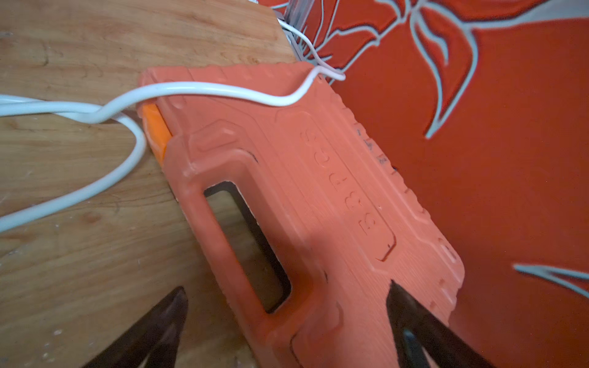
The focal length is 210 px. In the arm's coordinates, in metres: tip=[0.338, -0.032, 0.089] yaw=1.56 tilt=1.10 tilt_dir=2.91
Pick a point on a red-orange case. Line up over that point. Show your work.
Red-orange case: pixel (350, 231)
Going straight down, the gripper lands at: (266, 302)
Offset right in the image ≈ 0.060 m
Offset up in the image ≈ 0.047 m
Image right, in the arm's axes = (cos(yaw), sin(yaw)) = (cos(1.56), sin(1.56)) = (0.011, 1.000)
Image up, in the arm's axes = (-sin(yaw), cos(yaw)) = (-1.000, 0.011)
Move = offset right * image right + offset up * image up = 0.060 * (0.011, 1.000) + 0.047 * (-1.000, 0.011) = (-0.046, 0.061) m
New position = tip + move = (0.338, -0.032) + (-0.046, 0.061) = (0.292, 0.029) m
Length of the move = sqrt((-0.046)^2 + 0.061^2) = 0.076 m
Lined up to begin with (within 0.02 m)? 0.076 >= 0.02, so no
